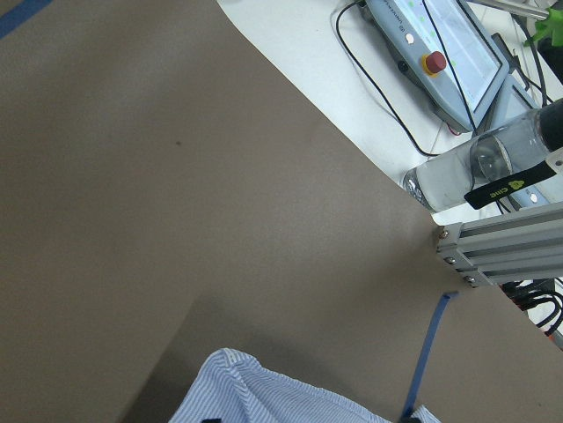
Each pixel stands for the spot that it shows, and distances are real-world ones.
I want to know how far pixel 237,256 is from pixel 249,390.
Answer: The distance separating pixel 237,256 and pixel 249,390 is roughly 8.9 cm.
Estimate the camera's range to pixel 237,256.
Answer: The range from the camera to pixel 237,256 is 29.0 cm.
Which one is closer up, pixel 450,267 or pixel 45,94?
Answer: For pixel 450,267 versus pixel 45,94, closer to the camera is pixel 45,94.
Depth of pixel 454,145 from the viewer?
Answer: The depth at pixel 454,145 is 64.1 cm.
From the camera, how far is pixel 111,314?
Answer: By my estimate, pixel 111,314 is 23.9 cm from the camera.
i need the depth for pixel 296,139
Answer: From where the picture was taken, pixel 296,139 is about 34.2 cm away.
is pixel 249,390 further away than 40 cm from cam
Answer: No
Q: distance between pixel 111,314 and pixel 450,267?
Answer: The real-world distance between pixel 111,314 and pixel 450,267 is approximately 31.2 cm.
